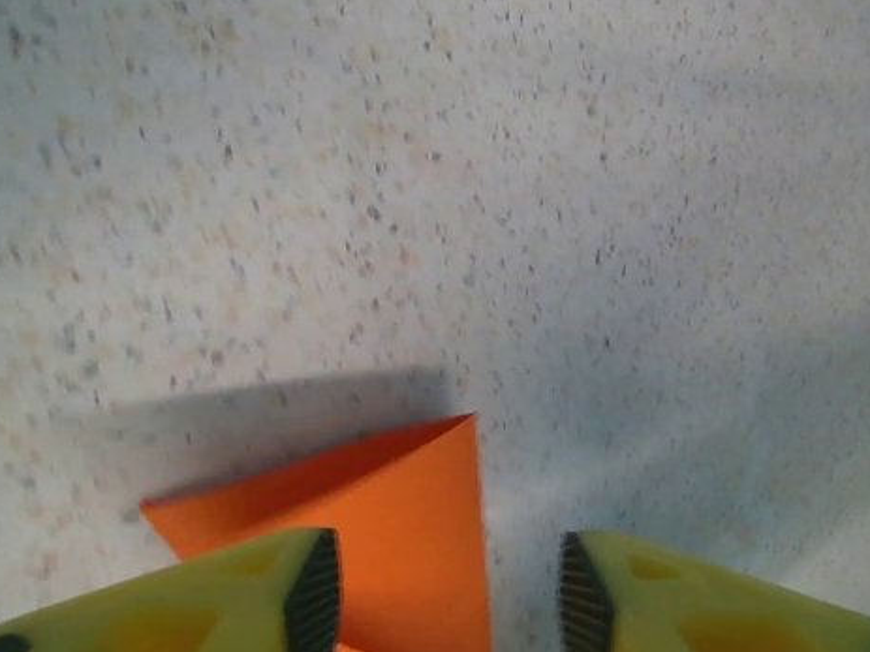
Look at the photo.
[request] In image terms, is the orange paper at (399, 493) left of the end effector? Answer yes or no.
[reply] Yes
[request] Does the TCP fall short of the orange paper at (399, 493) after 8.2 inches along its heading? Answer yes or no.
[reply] No
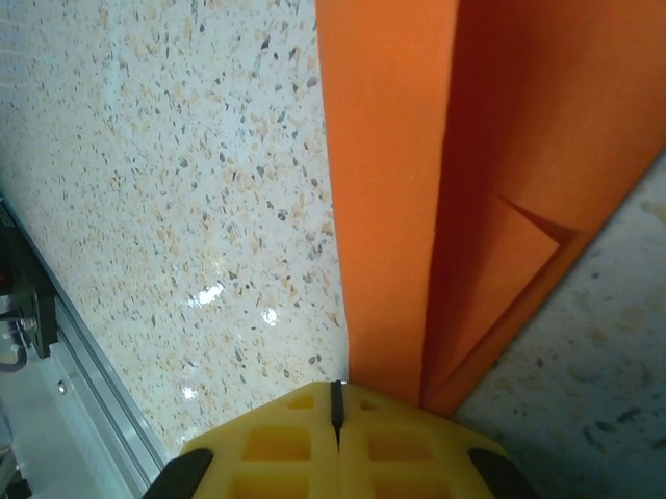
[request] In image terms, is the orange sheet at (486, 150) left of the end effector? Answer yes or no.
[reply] No
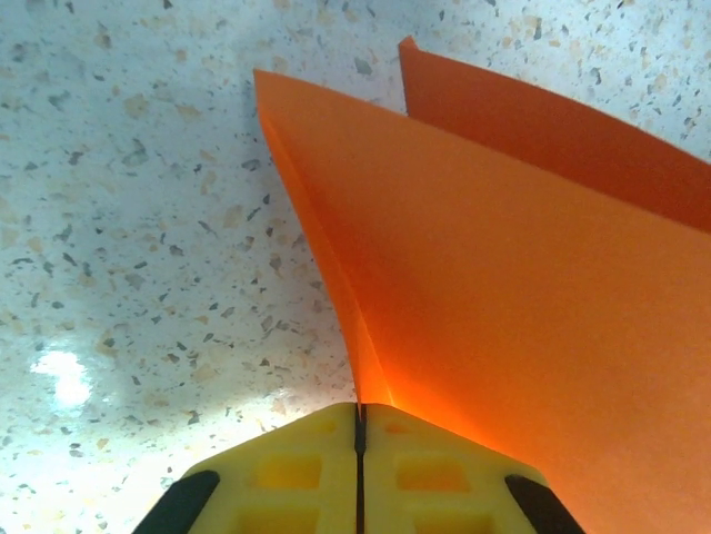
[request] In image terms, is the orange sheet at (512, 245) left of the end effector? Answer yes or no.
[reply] No
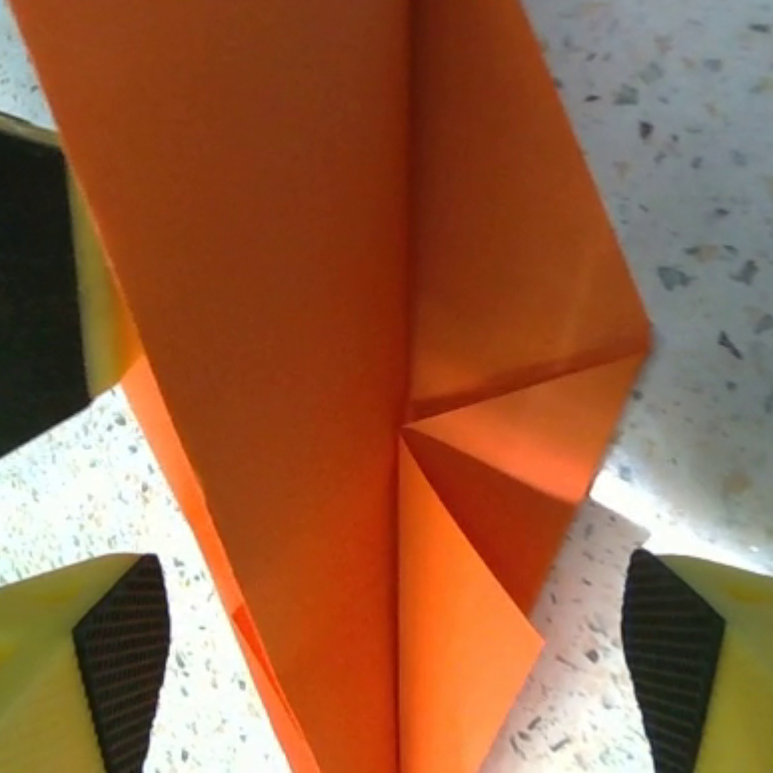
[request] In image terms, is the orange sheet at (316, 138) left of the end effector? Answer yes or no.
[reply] Yes
